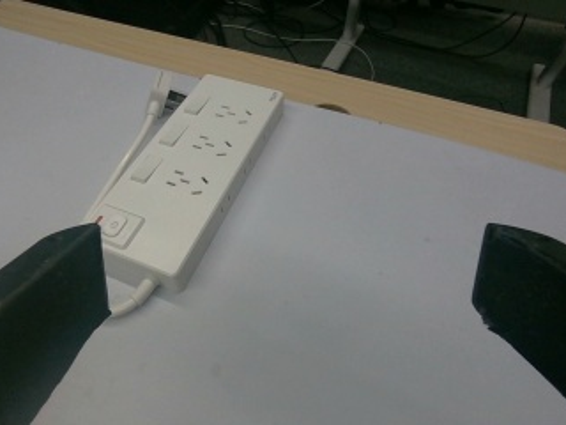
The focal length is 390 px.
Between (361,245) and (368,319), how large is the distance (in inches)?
2.34

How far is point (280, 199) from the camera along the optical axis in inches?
12.81

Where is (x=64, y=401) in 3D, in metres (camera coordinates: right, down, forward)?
(-0.134, 0.115, 0.224)

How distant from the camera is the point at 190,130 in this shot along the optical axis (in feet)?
1.102

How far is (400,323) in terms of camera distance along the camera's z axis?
0.267 meters

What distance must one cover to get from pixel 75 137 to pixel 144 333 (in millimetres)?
218

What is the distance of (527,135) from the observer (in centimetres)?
41.7

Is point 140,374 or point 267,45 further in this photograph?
point 267,45

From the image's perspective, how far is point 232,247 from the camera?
29.5 centimetres

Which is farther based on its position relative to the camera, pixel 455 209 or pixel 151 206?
pixel 455 209

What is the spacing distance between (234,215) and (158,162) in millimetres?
77

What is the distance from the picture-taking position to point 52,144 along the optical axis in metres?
0.352

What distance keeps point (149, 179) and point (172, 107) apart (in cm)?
11.4

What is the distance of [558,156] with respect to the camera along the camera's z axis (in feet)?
1.321

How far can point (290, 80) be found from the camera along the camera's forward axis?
462 mm

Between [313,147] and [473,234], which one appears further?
[313,147]

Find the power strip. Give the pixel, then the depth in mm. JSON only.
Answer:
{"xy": [197, 167], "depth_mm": 310}

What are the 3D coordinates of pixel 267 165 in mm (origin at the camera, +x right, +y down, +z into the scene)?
(-14, -42, 347)
